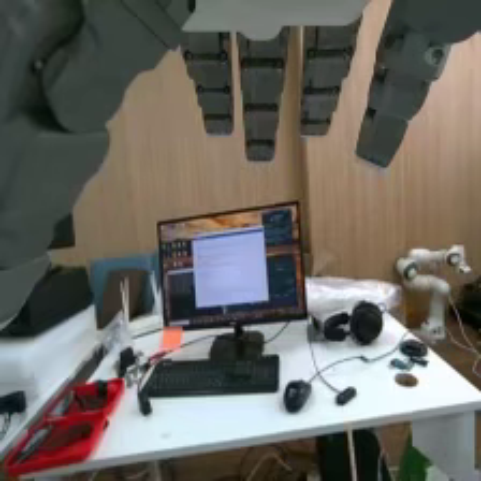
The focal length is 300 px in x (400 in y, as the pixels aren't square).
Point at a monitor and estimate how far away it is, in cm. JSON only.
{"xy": [230, 269], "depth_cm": 107.1}
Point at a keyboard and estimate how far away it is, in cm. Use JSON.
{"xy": [213, 376], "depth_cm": 93.6}
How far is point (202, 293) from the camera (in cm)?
108.5
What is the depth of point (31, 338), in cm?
101.6
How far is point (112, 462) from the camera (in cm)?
71.5
